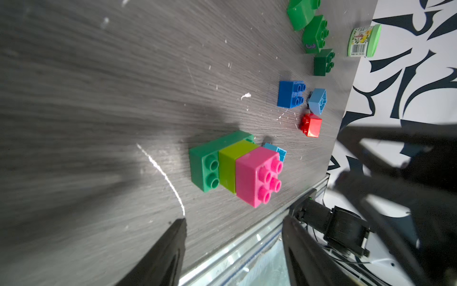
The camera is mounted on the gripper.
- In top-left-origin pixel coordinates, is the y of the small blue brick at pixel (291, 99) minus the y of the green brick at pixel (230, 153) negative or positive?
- negative
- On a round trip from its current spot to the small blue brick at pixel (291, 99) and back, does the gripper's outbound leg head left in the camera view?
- no
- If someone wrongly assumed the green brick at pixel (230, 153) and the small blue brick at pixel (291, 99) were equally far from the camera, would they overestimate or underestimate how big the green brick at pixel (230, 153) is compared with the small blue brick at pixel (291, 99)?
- overestimate
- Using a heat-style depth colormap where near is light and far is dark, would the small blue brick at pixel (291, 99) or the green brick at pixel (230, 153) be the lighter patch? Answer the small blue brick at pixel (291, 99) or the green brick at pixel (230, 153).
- the green brick
